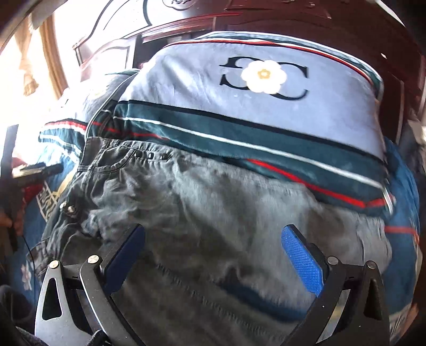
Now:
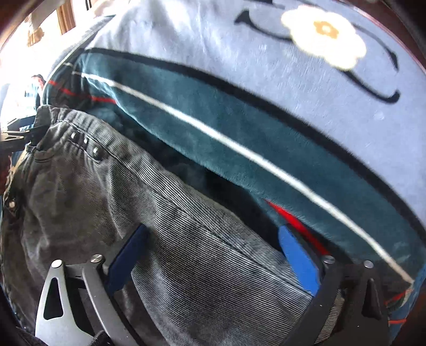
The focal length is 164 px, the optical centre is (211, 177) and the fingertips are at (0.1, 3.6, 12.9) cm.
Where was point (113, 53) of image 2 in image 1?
[150, 104]
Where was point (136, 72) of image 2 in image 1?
[172, 115]
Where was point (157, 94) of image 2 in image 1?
[188, 126]
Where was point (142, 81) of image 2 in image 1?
[177, 120]
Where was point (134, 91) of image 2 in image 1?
[173, 126]
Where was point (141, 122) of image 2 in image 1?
[181, 142]
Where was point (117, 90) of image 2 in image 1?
[162, 126]
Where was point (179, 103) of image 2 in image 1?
[202, 129]
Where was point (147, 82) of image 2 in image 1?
[181, 121]
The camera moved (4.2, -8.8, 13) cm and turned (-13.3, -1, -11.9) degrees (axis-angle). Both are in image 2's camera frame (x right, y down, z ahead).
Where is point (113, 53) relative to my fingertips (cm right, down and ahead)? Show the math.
Same point in image 1: (150, 104)
Lens distortion: too large to triangulate
Estimated depth ≈ 13.5 cm
Right of the camera ≈ -12.5 cm
Down from the camera ≈ -16.0 cm
Offset = (right, down, depth) - fingertips = (-12.5, -16.0, 13.5) - (0.1, 3.6, 12.9) = (-12.6, -19.6, 0.6) cm
Between the fingers? no
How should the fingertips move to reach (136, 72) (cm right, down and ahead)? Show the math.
Same point in image 1: (172, 115)
Lens distortion: too large to triangulate
Estimated depth ≈ 13.7 cm
Right of the camera ≈ -8.1 cm
Down from the camera ≈ -11.4 cm
Offset = (right, down, depth) - fingertips = (-8.1, -11.4, 13.7) - (0.1, 3.6, 12.9) = (-8.2, -15.0, 0.8) cm
Between the fingers? no
